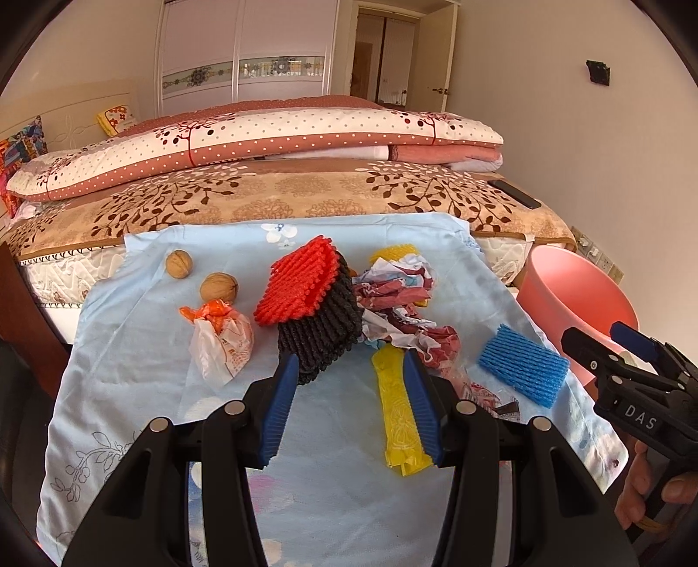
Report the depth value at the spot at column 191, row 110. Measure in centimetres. 185.5 cm
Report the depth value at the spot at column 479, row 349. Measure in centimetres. 23.4 cm
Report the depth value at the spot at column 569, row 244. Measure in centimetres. 54.0 cm
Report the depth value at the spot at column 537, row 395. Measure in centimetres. 18.0 cm
